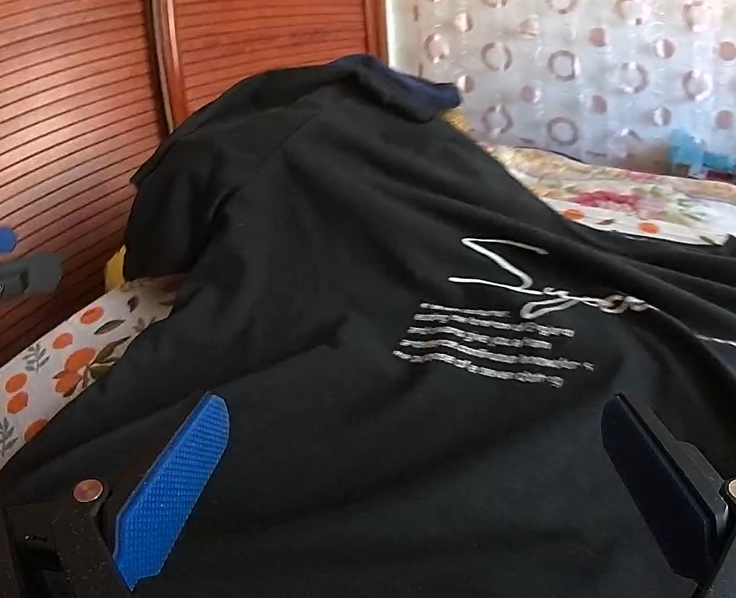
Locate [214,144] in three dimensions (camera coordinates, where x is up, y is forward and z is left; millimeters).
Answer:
(130, 360, 135)

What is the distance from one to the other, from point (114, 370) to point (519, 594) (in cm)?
26.7

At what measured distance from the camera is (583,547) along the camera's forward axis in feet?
0.49

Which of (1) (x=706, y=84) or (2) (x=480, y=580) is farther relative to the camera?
(1) (x=706, y=84)

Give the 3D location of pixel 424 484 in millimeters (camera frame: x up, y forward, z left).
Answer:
(-84, 191, -23)

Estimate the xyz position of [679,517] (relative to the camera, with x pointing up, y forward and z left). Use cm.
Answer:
(-4.5, 6.5, -5.8)

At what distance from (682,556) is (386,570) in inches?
5.01

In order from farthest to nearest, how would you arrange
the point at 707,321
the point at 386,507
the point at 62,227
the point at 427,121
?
the point at 62,227 → the point at 427,121 → the point at 707,321 → the point at 386,507

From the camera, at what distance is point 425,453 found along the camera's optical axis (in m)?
0.20

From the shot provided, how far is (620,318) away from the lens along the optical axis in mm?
282

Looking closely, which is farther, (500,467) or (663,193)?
(663,193)

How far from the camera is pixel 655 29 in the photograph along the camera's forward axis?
4.413ft

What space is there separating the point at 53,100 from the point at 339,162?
67.7 centimetres

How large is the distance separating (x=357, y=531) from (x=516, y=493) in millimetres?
71

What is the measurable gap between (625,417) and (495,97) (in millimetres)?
2217

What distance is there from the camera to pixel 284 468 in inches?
8.07

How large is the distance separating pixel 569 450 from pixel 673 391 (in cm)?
9.3

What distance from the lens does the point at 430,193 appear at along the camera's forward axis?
38.7cm

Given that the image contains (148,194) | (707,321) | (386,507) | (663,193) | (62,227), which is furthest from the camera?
(663,193)

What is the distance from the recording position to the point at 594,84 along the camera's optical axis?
1657mm

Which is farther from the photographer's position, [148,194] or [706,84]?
[706,84]

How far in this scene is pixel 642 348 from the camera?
0.834 feet

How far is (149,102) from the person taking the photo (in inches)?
32.02
